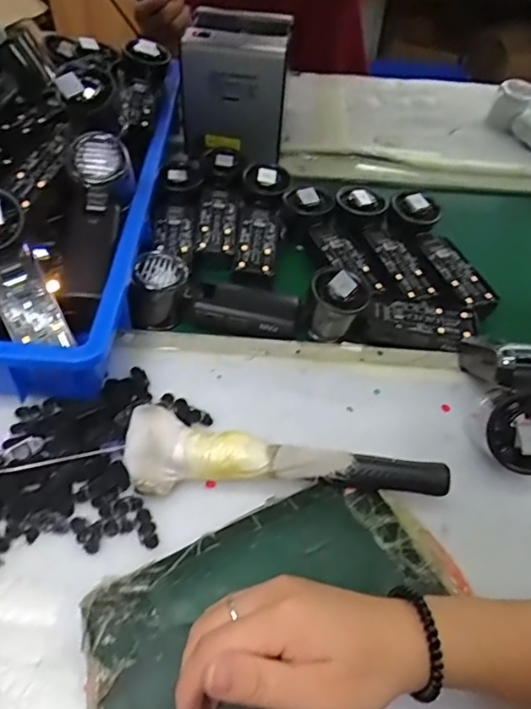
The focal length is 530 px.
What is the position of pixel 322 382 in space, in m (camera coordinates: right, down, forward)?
(0.050, 0.025, 0.464)

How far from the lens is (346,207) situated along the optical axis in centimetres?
58.9

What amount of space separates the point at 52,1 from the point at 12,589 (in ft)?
6.67

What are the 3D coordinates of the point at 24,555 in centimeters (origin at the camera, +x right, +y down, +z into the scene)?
(-15.9, 13.3, 35.4)

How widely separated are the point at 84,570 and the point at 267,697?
0.17m

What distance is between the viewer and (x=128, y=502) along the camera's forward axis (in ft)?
1.25

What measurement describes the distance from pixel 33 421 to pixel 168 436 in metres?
0.13

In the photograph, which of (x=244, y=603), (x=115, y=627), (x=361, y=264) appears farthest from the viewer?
(x=361, y=264)

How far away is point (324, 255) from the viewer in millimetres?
558

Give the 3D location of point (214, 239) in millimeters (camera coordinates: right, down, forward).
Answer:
(-55, -125, 578)

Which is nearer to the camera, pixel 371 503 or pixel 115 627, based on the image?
pixel 115 627

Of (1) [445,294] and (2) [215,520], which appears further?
(1) [445,294]

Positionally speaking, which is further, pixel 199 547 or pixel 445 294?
pixel 445 294

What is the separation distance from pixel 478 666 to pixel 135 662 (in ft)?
0.59

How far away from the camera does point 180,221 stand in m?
0.59

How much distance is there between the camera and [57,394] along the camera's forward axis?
1.455ft

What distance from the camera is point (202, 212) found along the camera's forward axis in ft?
1.96

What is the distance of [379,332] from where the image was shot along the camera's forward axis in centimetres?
50.4

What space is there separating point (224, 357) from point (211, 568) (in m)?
0.20

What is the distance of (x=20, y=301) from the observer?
17.34 inches

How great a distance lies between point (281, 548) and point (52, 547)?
15.4 cm

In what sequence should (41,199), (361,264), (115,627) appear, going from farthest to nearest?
1. (361,264)
2. (41,199)
3. (115,627)

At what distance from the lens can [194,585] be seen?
326 millimetres
